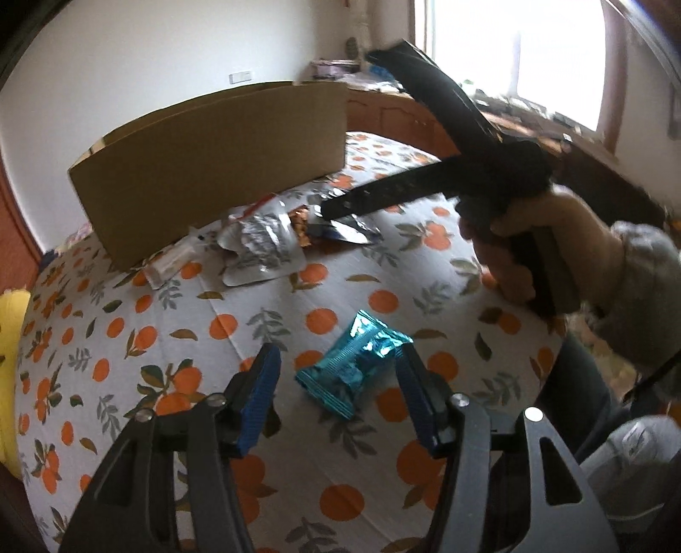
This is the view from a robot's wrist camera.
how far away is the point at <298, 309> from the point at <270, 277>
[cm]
Approximately 3.7cm.

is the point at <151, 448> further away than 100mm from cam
no

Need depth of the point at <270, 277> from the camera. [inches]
Approximately 7.3in.

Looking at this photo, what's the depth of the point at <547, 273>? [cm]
I'd estimate 13.5cm.

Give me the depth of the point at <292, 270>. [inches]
Close to 7.5in.

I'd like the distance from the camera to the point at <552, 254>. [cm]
Close to 12.8cm.

